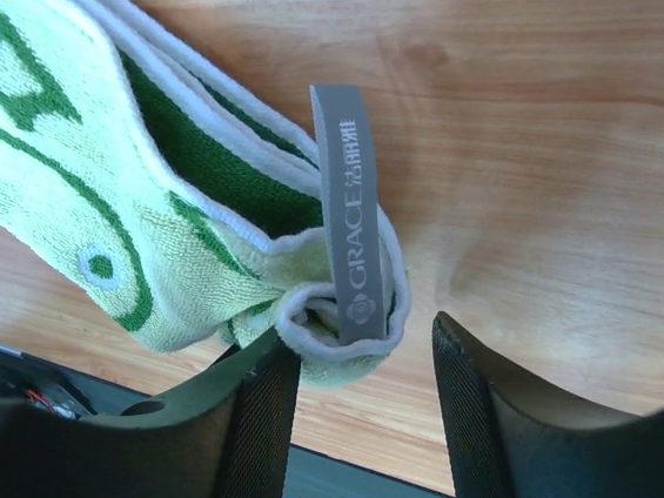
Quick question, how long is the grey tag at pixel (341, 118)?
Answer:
57 millimeters
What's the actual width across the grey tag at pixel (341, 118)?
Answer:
11 millimeters
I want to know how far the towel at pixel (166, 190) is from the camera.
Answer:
114 millimeters
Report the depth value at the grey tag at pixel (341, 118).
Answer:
89 millimeters
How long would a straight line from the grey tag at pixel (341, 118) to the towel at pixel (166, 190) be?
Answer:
53 millimeters
